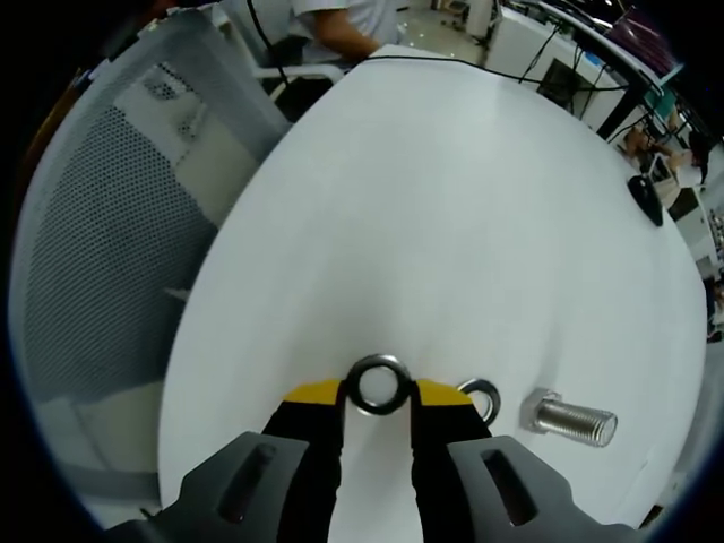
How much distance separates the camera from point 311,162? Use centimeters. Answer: 16 cm
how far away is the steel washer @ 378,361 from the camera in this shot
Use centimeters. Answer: 12 cm
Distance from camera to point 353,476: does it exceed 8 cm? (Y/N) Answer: Y
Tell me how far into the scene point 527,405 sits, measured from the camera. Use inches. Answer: 4 in
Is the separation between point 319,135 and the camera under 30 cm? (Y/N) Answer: Y
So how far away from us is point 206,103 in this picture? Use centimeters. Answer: 13 cm
